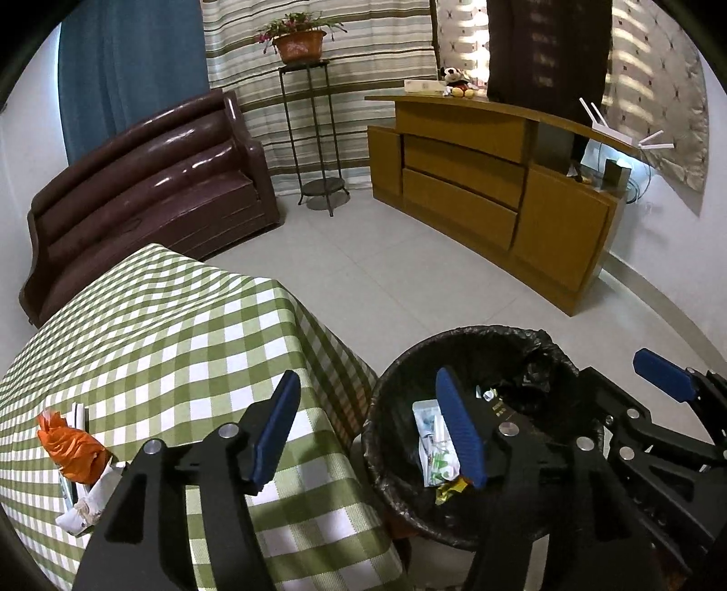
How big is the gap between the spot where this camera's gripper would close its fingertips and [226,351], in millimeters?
103

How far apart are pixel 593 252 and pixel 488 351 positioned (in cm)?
74.2

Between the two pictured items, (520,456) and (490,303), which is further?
(490,303)

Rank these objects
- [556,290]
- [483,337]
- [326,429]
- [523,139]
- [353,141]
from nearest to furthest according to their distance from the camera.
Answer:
[326,429] < [483,337] < [523,139] < [556,290] < [353,141]

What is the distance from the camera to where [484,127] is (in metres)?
0.758

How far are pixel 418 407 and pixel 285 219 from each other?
62.26 inches

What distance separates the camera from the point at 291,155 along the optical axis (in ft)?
5.489

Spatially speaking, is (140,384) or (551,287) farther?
(551,287)

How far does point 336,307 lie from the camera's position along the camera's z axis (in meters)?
1.039

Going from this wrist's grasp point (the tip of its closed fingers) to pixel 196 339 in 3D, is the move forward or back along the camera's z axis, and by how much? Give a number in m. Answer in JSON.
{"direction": "forward", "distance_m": 0.047}

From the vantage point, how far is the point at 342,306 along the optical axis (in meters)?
1.040

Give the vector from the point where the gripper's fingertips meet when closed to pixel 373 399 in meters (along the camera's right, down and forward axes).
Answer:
(0.006, 0.045, 0.100)

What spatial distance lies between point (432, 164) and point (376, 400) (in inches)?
45.96

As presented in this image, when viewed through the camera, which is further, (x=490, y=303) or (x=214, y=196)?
(x=214, y=196)

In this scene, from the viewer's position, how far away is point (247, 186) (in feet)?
4.239

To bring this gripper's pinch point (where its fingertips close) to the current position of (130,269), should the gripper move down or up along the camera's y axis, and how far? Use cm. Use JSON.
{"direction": "up", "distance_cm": 9.3}

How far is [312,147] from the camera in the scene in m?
1.566

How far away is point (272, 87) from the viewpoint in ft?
4.460

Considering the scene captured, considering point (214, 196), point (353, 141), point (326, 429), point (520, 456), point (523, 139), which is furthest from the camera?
point (353, 141)

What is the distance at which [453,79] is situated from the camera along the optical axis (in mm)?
975

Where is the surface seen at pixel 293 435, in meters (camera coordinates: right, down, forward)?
(-0.038, 0.067, 0.130)

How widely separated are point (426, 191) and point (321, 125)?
846 millimetres

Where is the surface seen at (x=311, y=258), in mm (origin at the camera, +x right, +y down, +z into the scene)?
(-258, -221, 1282)

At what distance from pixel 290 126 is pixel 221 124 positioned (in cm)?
48.5

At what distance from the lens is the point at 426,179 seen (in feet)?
3.907

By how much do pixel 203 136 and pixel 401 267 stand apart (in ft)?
5.153

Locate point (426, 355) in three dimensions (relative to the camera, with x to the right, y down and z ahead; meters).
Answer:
(0.060, 0.049, 0.272)
